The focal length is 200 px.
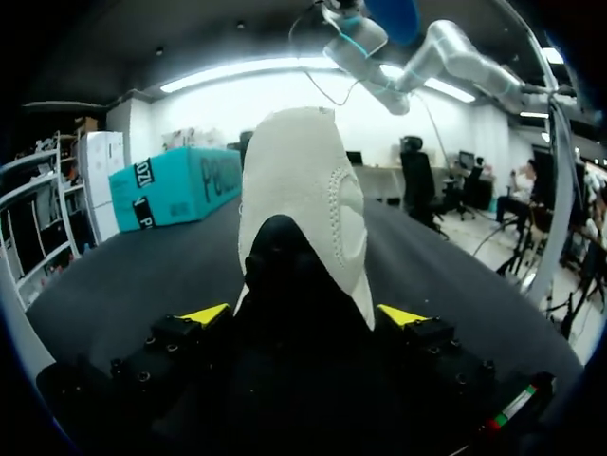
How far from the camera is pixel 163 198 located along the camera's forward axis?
1.147ft

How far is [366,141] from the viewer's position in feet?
9.708

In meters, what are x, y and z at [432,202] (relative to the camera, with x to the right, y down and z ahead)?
(1.333, -0.314, 1.754)

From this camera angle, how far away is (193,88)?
8.033 feet

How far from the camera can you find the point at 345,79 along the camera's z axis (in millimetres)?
2595

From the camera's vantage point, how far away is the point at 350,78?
101.98 inches

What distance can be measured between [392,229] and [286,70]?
3.503 meters

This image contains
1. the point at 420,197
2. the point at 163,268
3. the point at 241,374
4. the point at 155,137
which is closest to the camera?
the point at 241,374

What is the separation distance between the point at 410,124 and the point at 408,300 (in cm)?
387.9

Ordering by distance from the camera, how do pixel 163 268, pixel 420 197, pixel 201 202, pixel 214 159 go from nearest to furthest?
pixel 163 268
pixel 201 202
pixel 214 159
pixel 420 197

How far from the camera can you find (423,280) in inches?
5.90

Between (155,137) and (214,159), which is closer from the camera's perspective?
(214,159)

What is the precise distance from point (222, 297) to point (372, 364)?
0.405 feet

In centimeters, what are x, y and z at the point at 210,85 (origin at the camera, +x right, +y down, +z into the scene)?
(-161.8, -254.6, 246.5)

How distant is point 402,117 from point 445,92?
146.3 cm

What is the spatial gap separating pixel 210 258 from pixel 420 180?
2.004m

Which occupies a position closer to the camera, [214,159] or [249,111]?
[214,159]

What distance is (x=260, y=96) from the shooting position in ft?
8.626

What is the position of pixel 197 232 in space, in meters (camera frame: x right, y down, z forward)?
(-0.186, -0.002, 0.317)

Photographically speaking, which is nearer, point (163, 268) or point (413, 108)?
point (163, 268)

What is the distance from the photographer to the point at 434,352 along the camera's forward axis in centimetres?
5.2

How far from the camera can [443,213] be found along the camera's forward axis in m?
1.765

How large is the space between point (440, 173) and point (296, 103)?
271.1 cm
